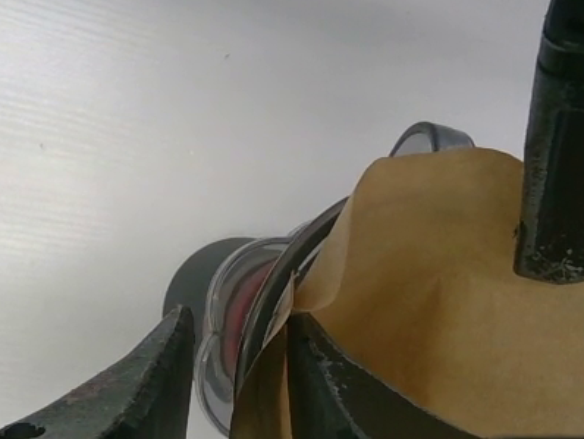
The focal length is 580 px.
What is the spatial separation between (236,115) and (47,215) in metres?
0.123

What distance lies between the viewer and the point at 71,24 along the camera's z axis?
1.033 feet

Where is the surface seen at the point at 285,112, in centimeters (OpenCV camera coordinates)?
(-0.5, -6.5, 35.5)

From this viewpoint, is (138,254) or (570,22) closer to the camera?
(570,22)

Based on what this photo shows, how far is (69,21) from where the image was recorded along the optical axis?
31.4 centimetres

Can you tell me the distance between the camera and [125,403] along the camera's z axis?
8.3cm

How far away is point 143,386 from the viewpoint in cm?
9.1

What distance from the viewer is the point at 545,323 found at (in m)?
0.149

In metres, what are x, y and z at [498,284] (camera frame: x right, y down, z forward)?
(0.052, 0.016, 0.148)

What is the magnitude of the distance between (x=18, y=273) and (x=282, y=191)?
0.515 feet

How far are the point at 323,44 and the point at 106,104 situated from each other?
0.140 meters

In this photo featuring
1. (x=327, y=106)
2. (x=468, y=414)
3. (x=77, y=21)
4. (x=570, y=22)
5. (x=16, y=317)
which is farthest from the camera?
(x=327, y=106)

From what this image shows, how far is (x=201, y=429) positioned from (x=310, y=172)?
6.54 inches

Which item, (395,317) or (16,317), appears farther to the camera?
(16,317)

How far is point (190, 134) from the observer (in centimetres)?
33.4

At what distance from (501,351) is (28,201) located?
0.251 meters

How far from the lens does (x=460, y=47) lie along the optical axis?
40.4 cm

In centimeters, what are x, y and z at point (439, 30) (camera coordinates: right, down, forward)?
(9.8, -12.7, 39.9)

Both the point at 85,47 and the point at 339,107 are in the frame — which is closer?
the point at 85,47

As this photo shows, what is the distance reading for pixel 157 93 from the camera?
1.079 feet

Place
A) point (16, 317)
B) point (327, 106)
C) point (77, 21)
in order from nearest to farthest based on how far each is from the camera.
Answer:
point (16, 317) < point (77, 21) < point (327, 106)

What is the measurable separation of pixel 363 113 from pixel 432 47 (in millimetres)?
71

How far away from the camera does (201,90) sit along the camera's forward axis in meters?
0.338
